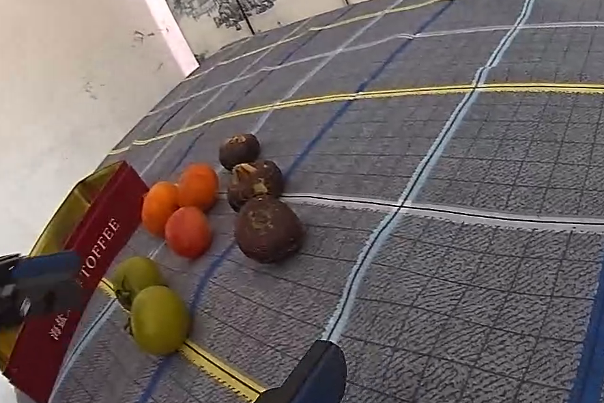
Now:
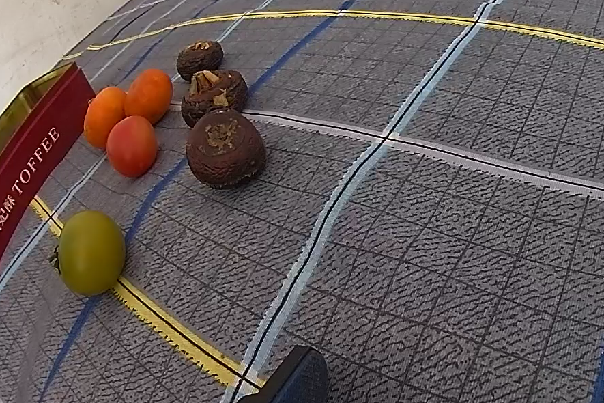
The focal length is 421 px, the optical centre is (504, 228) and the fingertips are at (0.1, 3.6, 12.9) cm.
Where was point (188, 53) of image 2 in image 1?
[227, 147]
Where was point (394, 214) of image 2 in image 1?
[407, 270]
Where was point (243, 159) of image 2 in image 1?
[283, 237]
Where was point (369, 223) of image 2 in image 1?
[387, 279]
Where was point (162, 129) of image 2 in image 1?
[213, 216]
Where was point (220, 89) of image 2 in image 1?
[258, 178]
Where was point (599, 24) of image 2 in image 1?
[585, 69]
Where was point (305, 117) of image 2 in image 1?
[333, 195]
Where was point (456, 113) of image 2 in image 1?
[458, 176]
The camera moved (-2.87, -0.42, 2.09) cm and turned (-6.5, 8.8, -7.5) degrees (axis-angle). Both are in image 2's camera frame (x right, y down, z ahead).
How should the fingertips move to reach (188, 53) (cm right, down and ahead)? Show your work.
Match in image 1: (227, 147)
Lens distortion: too large to triangulate
Depth by eye ≈ 20.1 cm
Right of the camera ≈ -20.9 cm
Down from the camera ≈ -11.6 cm
Offset = (right, down, depth) - fingertips = (-20.9, -11.6, 20.1) - (0.1, 3.6, 12.9) = (-21.0, -15.2, 7.2) cm
Between the fingers? no
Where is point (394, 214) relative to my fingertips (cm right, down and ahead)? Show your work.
Match in image 1: (407, 270)
Lens distortion: small
With the camera's turn undone = (407, 270) rotated by (6.5, -8.8, 7.5) degrees = (335, 205)
Shift in x = 335 - 394 = -59 px
Pixels from centre = 335 - 504 = -169 px
Depth = (focal length * move right - pixels from centre * move ahead) / shift = (421 * (-2.87) - (-169) * 2.09) / (-59) = (-1208.27 - (-353.21)) / (-59) = -855.06 / (-59) = 14.5 cm
Right of the camera = (x - centre x) * depth / focal length = (394 - 504) * 14.5 / 421 = -3.8 cm
Down from the camera = (y - centre y) * depth / focal length = (214 - 228) * 14.5 / 421 = -0.5 cm
Offset = (right, down, depth) - fingertips = (-3.8, -0.5, 14.5) - (0.1, 3.6, 12.9) = (-3.9, -4.1, 1.6) cm
Between the fingers? no
